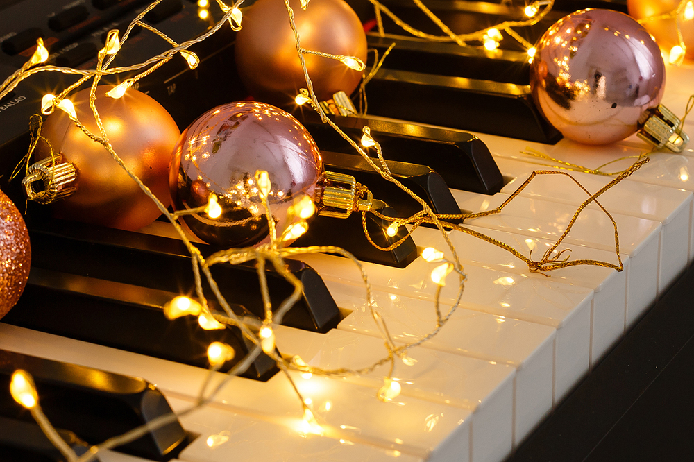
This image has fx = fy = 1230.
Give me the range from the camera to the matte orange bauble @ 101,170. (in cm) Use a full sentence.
The matte orange bauble @ 101,170 lies at roughly 26.8 cm from the camera.
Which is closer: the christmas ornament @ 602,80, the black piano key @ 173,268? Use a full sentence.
Of the two, the christmas ornament @ 602,80 and the black piano key @ 173,268, the one nearest the camera is the black piano key.
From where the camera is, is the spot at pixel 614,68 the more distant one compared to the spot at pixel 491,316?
yes
